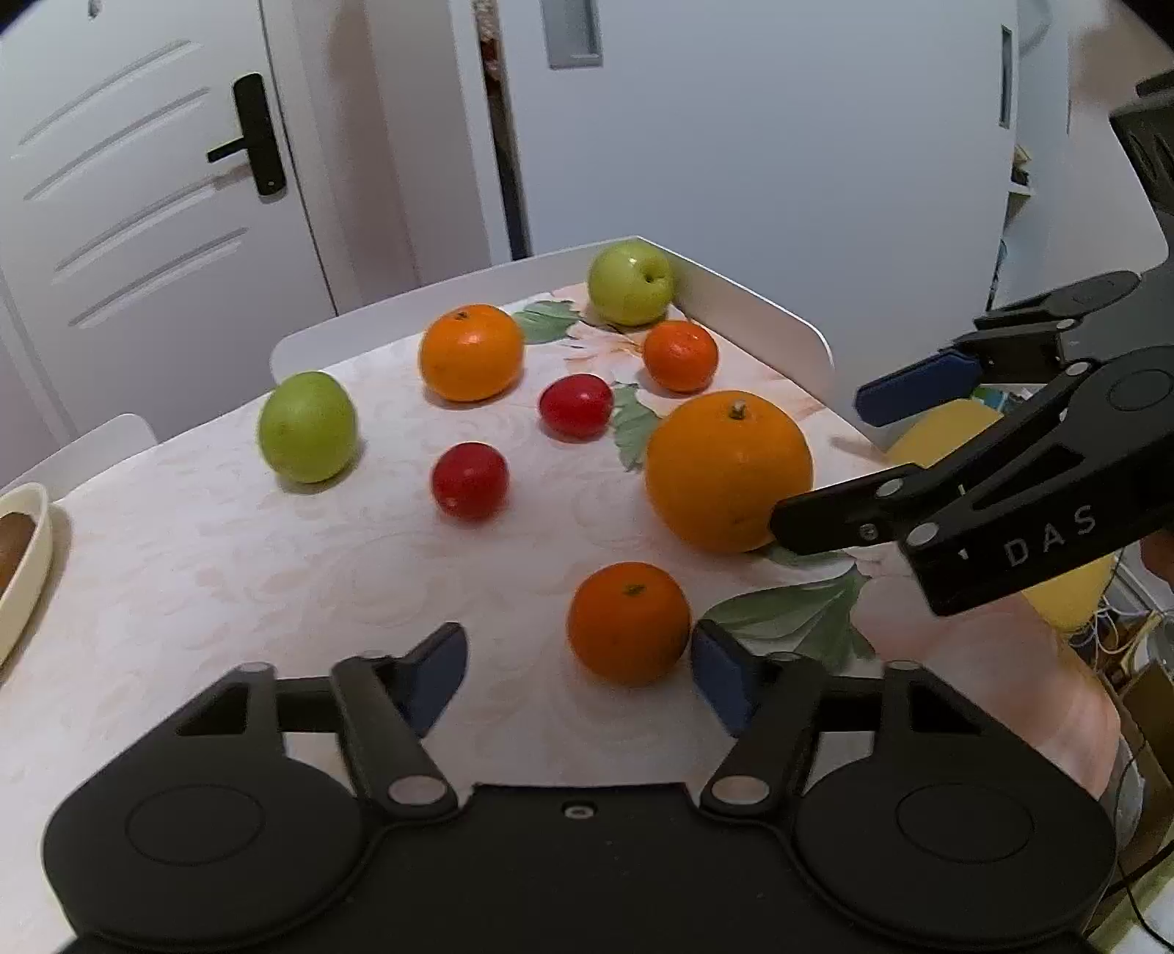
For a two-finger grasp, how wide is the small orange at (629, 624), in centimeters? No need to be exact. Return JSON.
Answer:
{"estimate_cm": 4}
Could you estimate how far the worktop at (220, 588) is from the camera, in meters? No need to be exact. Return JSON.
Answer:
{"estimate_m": 0.21}
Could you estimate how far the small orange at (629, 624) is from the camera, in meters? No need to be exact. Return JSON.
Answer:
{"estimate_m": 0.14}
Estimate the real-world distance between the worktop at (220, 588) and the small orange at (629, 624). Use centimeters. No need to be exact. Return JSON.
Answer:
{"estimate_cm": 18}
